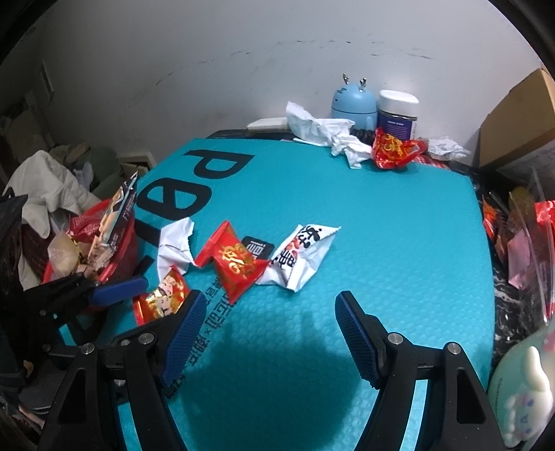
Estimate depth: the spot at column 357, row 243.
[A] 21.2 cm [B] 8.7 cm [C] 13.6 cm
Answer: A
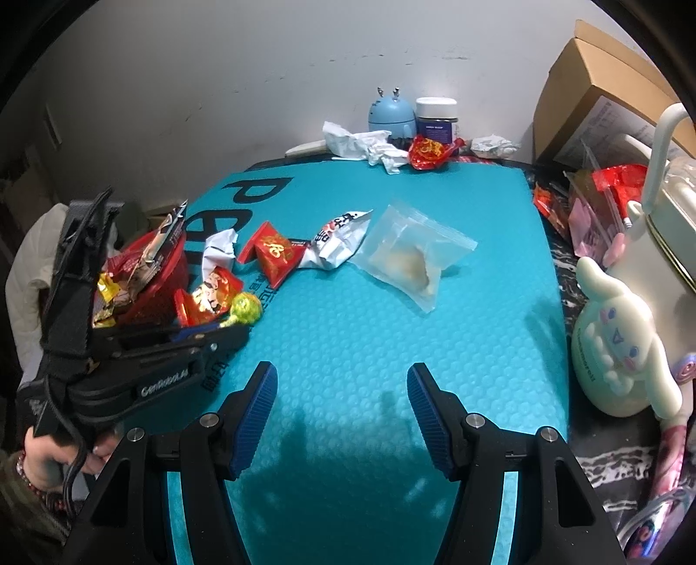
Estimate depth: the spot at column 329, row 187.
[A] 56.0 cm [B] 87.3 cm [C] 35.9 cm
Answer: C
